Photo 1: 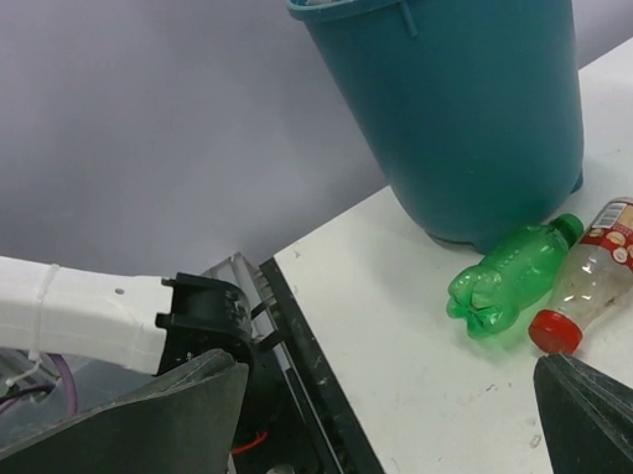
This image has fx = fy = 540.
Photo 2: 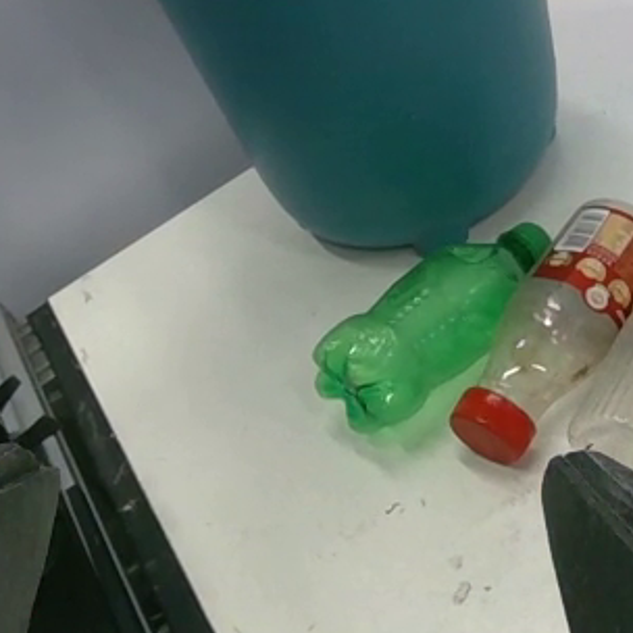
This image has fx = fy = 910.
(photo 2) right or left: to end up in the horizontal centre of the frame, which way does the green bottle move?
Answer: left
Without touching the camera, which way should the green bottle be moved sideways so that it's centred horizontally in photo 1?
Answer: left
